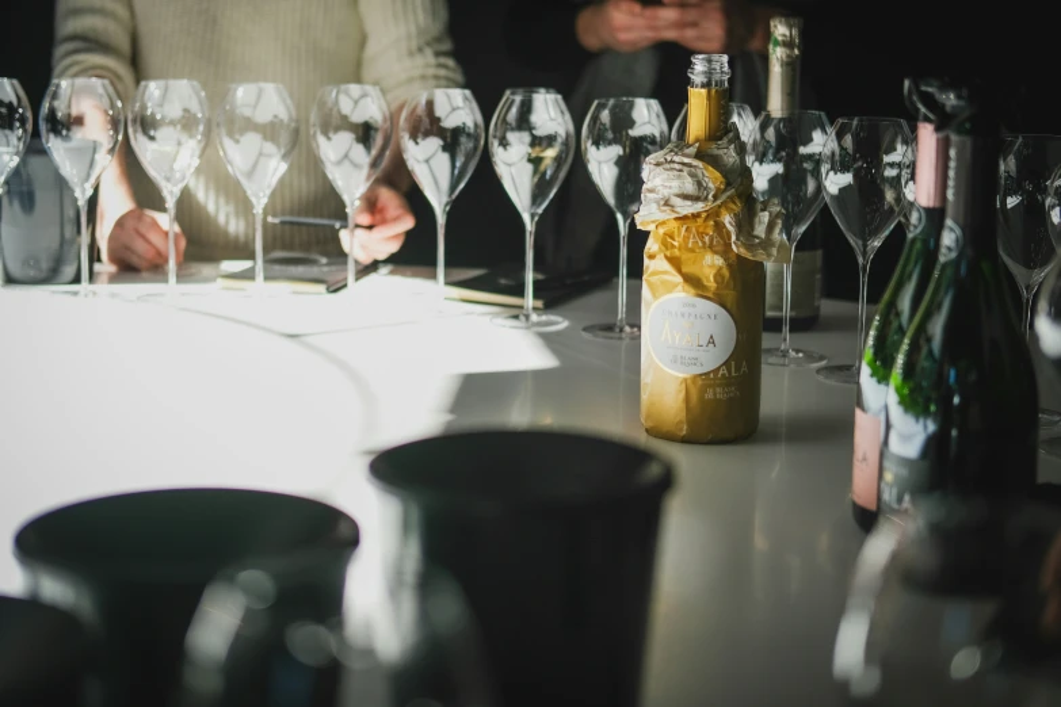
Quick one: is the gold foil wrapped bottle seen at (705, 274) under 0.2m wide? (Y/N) Y
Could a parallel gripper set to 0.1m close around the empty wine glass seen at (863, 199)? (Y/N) Y
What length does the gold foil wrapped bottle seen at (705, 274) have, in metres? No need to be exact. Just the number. 0.3
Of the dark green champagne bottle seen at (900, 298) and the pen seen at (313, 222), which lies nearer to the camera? dark green champagne bottle
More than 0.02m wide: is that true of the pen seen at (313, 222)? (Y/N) N
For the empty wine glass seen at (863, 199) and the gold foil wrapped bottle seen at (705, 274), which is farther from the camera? empty wine glass
